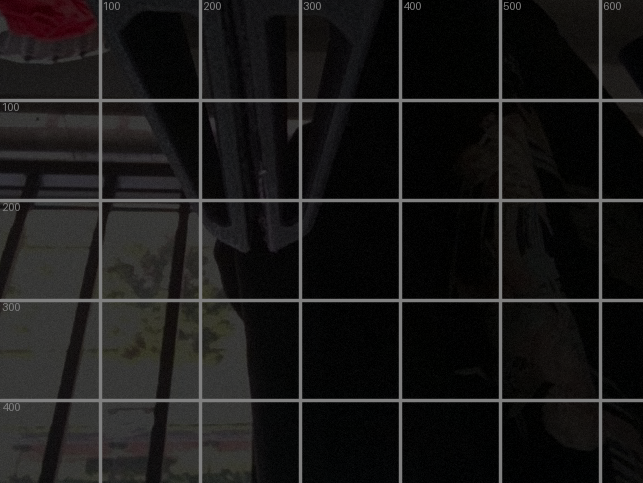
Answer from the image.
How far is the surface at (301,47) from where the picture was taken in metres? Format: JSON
{"value_m": 1.277}
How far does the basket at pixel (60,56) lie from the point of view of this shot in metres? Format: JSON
{"value_m": 0.966}
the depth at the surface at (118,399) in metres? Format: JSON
{"value_m": 0.956}
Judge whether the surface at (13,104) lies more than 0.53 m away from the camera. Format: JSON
{"value": true}
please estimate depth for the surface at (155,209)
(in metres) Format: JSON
{"value_m": 1.191}
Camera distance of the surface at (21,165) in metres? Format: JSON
{"value_m": 1.146}
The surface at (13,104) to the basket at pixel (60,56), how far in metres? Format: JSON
{"value_m": 0.207}
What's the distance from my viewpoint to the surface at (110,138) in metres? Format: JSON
{"value_m": 1.163}
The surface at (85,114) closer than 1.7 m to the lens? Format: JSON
{"value": true}
